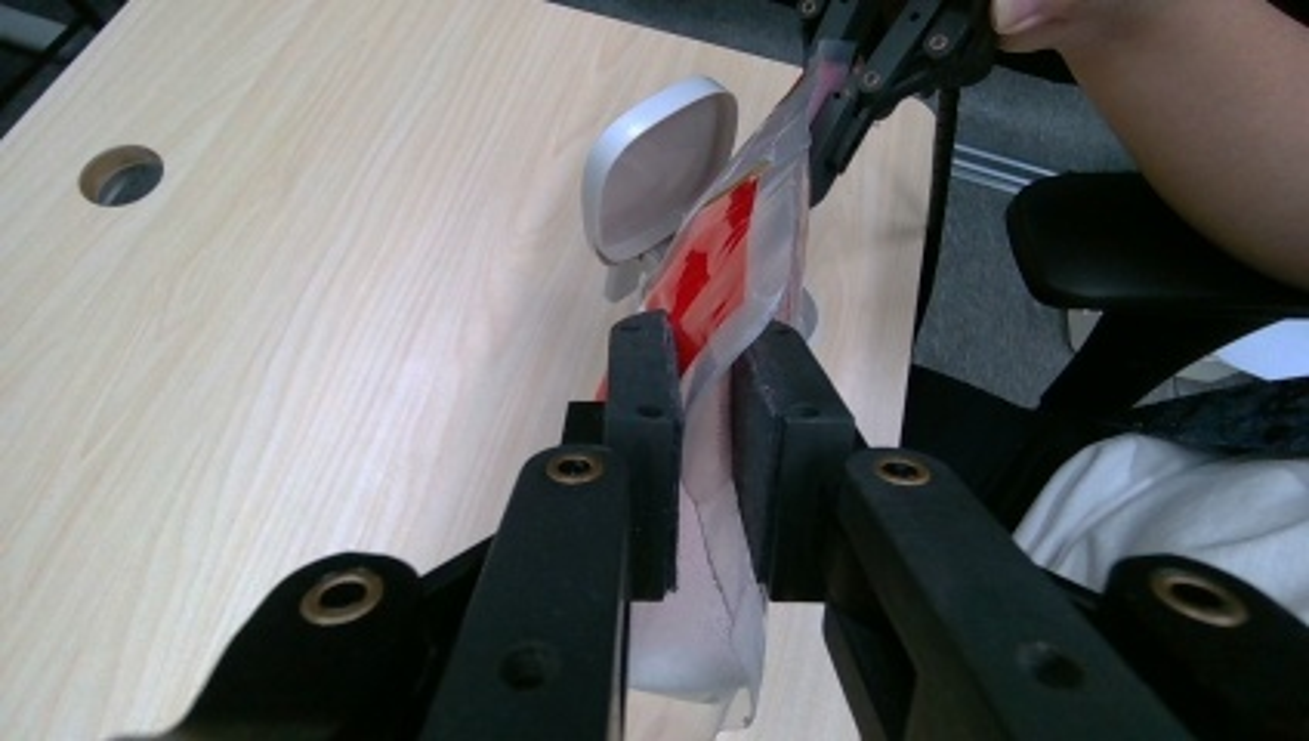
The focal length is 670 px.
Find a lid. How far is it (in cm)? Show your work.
Position in the image: (662, 152)
Edge pixels: (591, 245), (713, 82)
Apparent span = sqrt((713 - 591)^2 + (245 - 82)^2) = 204 px
Real span: about 7.8 cm
Depth = focal length * real span / apparent span = 670 * 7.8 / 204 = 25.6 cm
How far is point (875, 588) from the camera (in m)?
0.07
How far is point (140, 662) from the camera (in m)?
0.32
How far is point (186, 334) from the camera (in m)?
0.39
